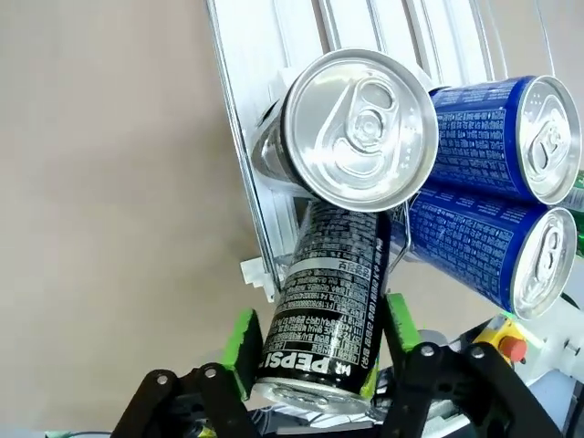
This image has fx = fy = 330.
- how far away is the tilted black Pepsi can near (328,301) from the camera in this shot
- Close to 0.12 meters.
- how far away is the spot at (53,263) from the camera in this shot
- Close to 0.20 meters.
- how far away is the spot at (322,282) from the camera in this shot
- Close to 0.13 meters.
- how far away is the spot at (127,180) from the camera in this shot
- Close to 0.20 meters.
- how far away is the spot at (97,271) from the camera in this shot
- Close to 0.21 meters.
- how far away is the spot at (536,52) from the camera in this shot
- Close to 0.24 meters.
